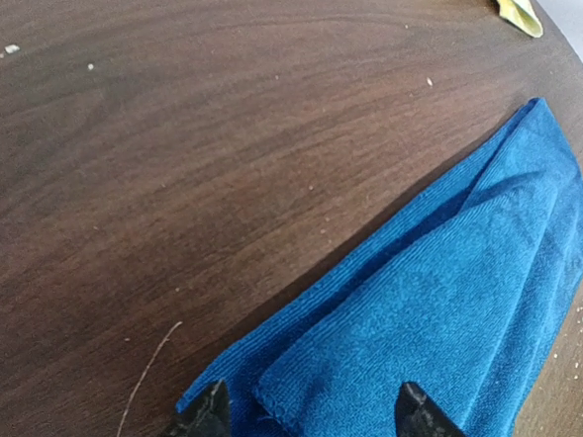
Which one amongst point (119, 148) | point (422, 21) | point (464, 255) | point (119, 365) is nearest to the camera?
point (119, 365)

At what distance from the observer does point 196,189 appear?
13.0 centimetres

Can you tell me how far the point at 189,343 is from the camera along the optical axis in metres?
0.113

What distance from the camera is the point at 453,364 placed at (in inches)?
5.12

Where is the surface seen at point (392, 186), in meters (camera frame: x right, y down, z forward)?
(0.050, -0.016, 0.160)

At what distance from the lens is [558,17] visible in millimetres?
404

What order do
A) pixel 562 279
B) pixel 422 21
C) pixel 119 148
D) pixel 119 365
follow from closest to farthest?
pixel 119 365 < pixel 119 148 < pixel 562 279 < pixel 422 21

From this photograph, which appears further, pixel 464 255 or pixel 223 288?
pixel 464 255

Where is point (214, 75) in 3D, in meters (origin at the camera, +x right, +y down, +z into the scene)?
(-0.038, -0.069, 0.148)

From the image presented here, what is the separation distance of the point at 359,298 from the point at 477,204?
9.0cm

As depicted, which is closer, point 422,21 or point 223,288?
point 223,288

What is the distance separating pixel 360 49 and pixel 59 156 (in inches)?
6.81

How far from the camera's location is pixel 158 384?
105mm

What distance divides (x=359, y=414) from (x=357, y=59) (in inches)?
7.27

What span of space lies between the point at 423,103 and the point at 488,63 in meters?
0.124

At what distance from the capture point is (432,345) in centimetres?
13.0

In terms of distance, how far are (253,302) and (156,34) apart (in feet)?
0.460

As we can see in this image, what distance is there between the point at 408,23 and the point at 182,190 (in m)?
0.207

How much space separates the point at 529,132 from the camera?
0.668ft

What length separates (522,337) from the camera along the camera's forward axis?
0.478 feet

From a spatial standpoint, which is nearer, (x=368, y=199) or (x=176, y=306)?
(x=176, y=306)

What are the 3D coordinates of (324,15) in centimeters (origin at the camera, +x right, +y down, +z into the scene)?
(1.9, -13.0, 18.5)

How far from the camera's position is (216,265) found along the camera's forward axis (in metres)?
0.124
